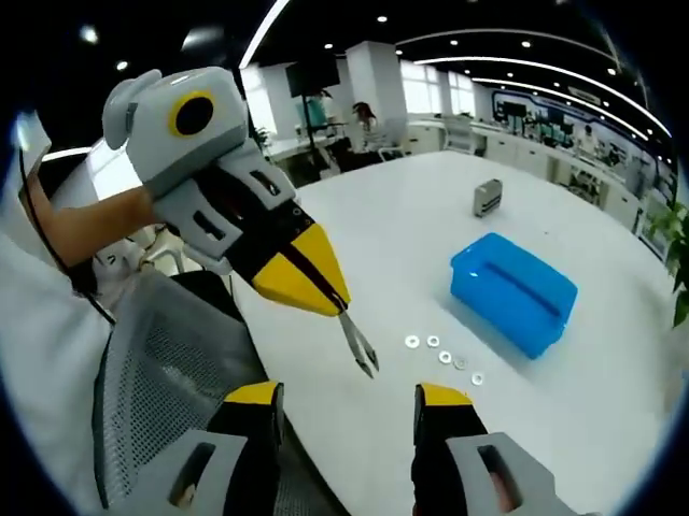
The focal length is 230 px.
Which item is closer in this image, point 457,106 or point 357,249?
point 357,249

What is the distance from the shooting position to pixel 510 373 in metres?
0.188

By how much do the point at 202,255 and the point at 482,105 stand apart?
708.9 cm

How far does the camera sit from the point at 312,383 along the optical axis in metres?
0.225

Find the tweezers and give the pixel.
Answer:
(362, 349)

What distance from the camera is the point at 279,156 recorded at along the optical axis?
1817 mm

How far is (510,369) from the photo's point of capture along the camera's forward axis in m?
0.191

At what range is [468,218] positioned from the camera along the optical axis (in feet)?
1.427

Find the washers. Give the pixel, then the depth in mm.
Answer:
(445, 356), 226 mm

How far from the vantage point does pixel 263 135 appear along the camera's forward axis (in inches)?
96.58

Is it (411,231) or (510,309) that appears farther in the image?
(411,231)

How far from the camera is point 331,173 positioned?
223.9cm

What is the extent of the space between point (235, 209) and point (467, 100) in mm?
7075

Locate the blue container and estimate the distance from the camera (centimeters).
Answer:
(515, 292), 26.6 centimeters

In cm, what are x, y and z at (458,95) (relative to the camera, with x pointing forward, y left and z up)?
(411.3, -295.2, 481.4)

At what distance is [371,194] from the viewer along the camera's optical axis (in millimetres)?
591

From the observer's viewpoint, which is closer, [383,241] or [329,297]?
[329,297]

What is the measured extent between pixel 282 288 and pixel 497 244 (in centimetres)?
32.8

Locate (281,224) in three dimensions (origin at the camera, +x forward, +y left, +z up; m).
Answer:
(0.119, 0.036, 0.028)

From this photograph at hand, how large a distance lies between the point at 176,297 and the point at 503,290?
43.3 cm

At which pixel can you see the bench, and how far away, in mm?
[420, 226], 432 mm
